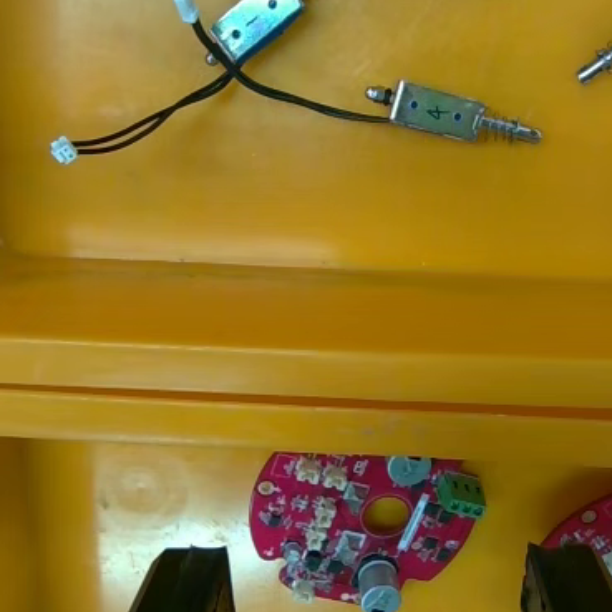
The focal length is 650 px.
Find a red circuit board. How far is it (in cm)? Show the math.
Pixel: (327, 510)
Opposite edges: (251, 525), (469, 534)
Size in the image = sqrt((469 - 251)^2 + (534 - 525)^2) = 218 px
Actual size ≈ 8.8 cm
Depth = focal length * actual size / size in the image = 650 * 8.8 / 218 = 26.2 cm
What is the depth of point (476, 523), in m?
0.27
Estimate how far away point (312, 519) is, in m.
0.26
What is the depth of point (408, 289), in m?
0.23
